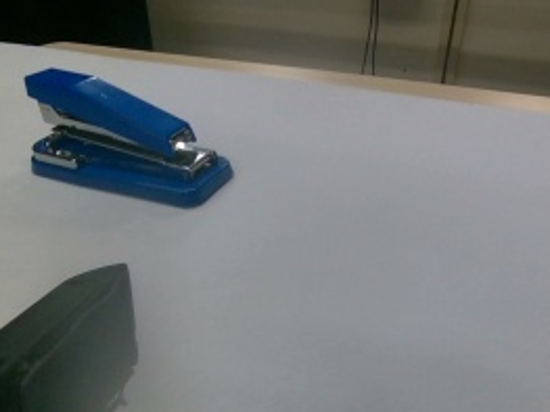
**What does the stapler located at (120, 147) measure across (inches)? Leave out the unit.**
2.3

